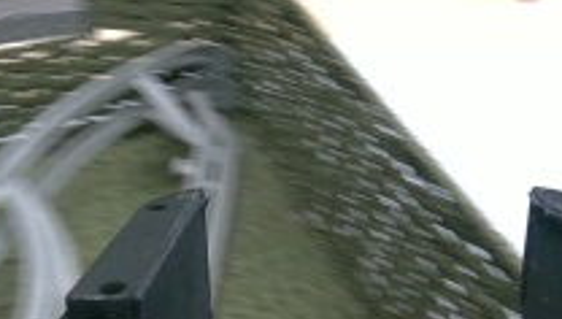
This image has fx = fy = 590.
Q: depth from camera for the point at (333, 193)
A: 29.9 centimetres.
Q: Hey, which is nearer the camera, the point at (468, 293) or the point at (425, 131)?
A: The point at (468, 293).
Q: Nearer to camera: the point at (285, 255), or the point at (349, 147)?
A: The point at (349, 147).
